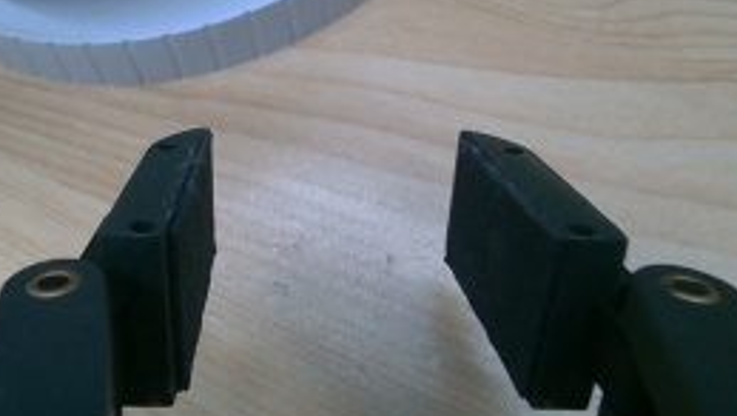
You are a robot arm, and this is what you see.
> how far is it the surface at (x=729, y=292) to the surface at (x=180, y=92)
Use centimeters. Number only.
12.1
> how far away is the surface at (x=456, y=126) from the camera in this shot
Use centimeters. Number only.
14.2
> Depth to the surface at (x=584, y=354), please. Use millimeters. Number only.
79
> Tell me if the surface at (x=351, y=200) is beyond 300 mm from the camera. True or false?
false
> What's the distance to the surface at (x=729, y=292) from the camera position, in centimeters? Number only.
7.2
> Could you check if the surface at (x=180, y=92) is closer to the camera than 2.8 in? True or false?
false
